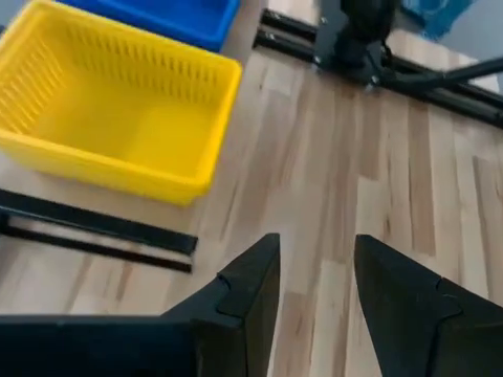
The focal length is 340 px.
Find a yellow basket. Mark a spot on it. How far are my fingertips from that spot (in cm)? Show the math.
Where the fingertips would meet: pixel (324, 251), depth ≈ 11.0 cm
Yellow basket: pixel (100, 100), depth ≈ 29.2 cm
Forward = object depth - fingertip depth = 29.2 - 11.0 = 18.2 cm
Right of the fingertips ≈ -17.7 cm
Down from the fingertips ≈ -9.9 cm
Straight-line distance = √(forward² + right² + down²) = √(18.2² + (-17.7)² + (-9.9)²) = 27.2 cm
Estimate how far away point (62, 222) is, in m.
0.224
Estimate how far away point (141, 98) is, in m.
0.302
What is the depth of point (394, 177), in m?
0.551
